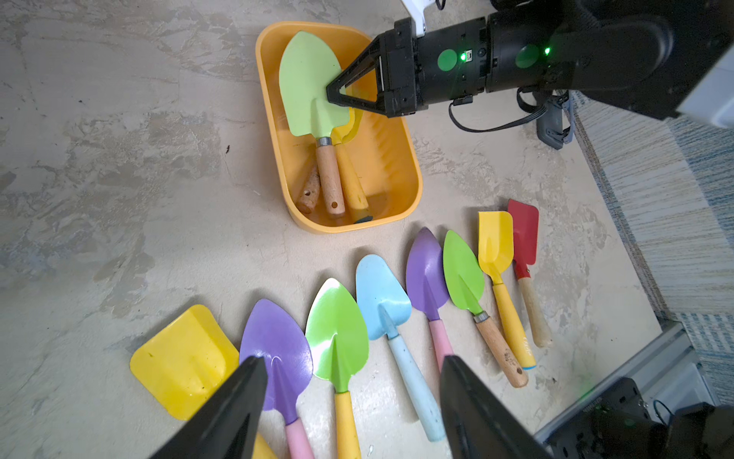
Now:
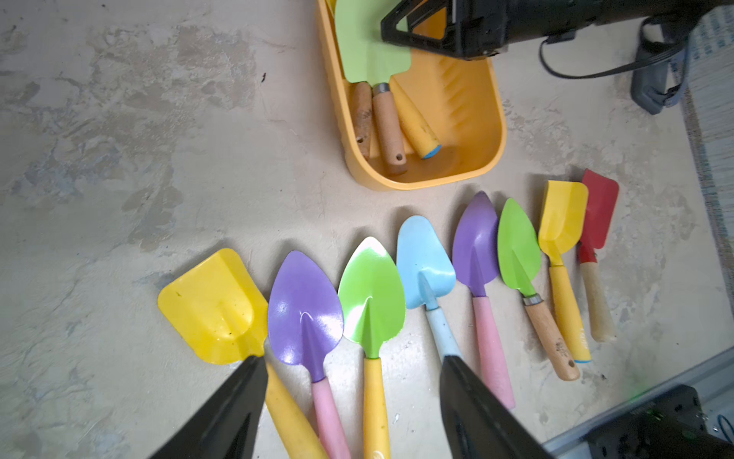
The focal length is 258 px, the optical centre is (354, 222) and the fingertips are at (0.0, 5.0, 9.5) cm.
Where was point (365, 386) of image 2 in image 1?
[337, 421]
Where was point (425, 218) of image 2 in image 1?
[378, 256]
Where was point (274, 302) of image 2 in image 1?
[245, 350]
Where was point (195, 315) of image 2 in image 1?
[168, 373]
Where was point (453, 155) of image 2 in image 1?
[386, 199]
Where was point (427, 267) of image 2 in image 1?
[386, 299]
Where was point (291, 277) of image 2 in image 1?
[260, 324]
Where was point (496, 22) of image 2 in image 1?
[409, 92]
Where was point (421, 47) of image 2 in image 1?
[360, 107]
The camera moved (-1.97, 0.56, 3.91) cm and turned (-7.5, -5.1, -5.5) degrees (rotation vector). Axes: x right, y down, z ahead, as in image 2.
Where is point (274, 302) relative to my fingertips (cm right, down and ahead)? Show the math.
Same point in image 1: (245, 350)
Lens distortion: small
With the camera's turn undone = (245, 350) rotated by (7.5, 5.1, 5.5) degrees = (267, 298)
Disparity in x = 267 - 274 = -7 px, too small to triangulate
Estimated depth ≈ 23.2 cm
Right of the camera ≈ -7.2 cm
Down from the camera ≈ 6.7 cm
From the fingertips = (right, down, depth) - fingertips = (-7.2, 6.7, 23.2) - (0.0, 5.0, 9.5) = (-7.2, 1.7, 13.7) cm
Between the fingers? no
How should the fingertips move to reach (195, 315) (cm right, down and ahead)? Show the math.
Same point in image 1: (168, 373)
Lens distortion: small
With the camera's turn undone = (168, 373) rotated by (7.5, 5.1, 5.5) degrees = (200, 309)
Disparity in y = 309 - 315 = -6 px, too small to triangulate
Estimated depth ≈ 22.2 cm
Right of the camera ≈ -13.7 cm
Down from the camera ≈ 7.5 cm
From the fingertips = (right, down, depth) - fingertips = (-13.7, 7.5, 22.2) - (0.0, 5.0, 9.5) = (-13.7, 2.5, 12.7) cm
Between the fingers? no
